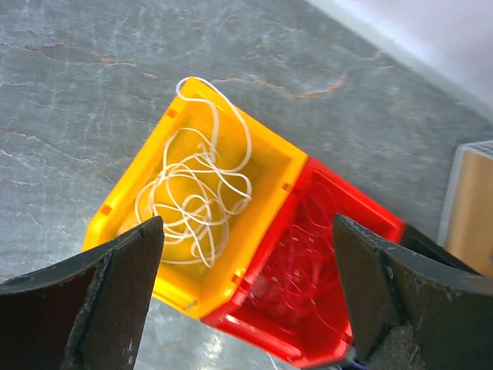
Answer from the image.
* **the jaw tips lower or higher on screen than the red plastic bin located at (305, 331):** higher
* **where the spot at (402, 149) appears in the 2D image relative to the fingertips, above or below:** above
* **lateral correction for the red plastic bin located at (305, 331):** right
